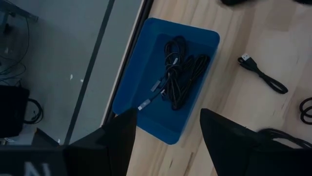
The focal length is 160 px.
gap fingertips the blue bin at pixel x=146, y=63:
35.5 cm
